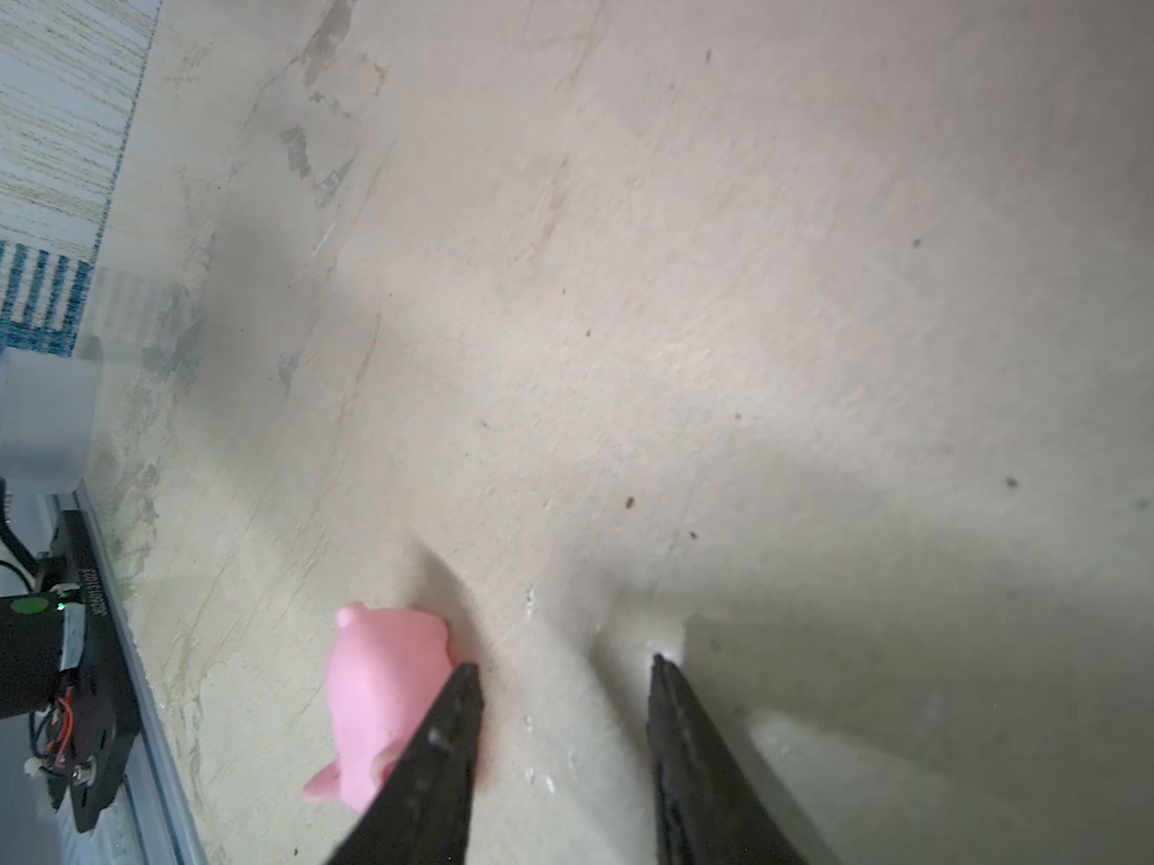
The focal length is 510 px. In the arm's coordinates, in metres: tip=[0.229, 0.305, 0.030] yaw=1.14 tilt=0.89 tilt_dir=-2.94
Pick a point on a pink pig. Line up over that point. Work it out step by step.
Pink pig: pixel (389, 669)
Going straight down, the gripper lands at: (606, 674)
Error right in the picture ≈ -0.050 m
Error up in the picture ≈ -0.002 m
Picture right, in the arm's axes = (cos(yaw), sin(yaw)) = (cos(1.14), sin(1.14)) = (0.418, 0.909)
Picture up, in the arm's axes = (-sin(yaw), cos(yaw)) = (-0.909, 0.418)
Move = error right × picture right + error up × picture up = -0.050 × (0.418, 0.909) + (-0.002) × (-0.909, 0.418) = (-0.019, -0.046) m
Target = tip + move = (0.229, 0.305) + (-0.019, -0.046) = (0.210, 0.259) m
Length of the move = √((-0.019)² + (-0.046)²) = 0.050 m
Lined up to begin with (within 0.02 m)? 0.050 ≥ 0.02, so no
